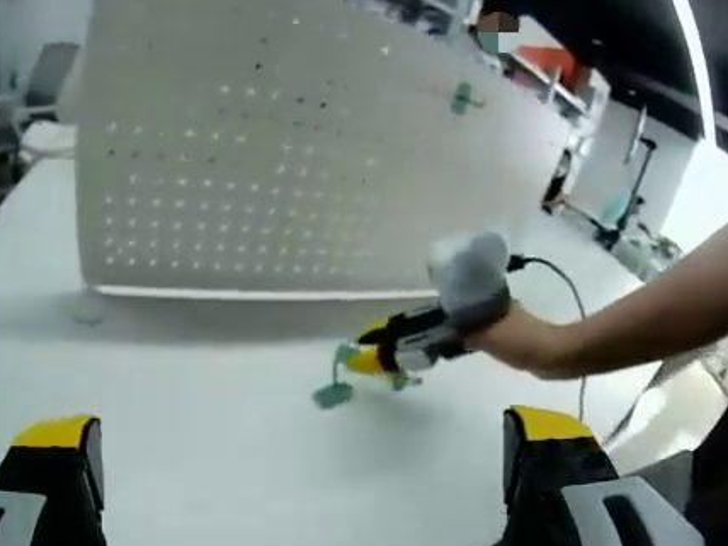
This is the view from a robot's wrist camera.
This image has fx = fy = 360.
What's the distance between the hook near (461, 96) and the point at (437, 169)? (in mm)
103mm
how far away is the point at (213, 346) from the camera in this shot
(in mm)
361mm
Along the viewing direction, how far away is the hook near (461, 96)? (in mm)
409mm
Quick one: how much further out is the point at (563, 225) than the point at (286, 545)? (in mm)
1522mm
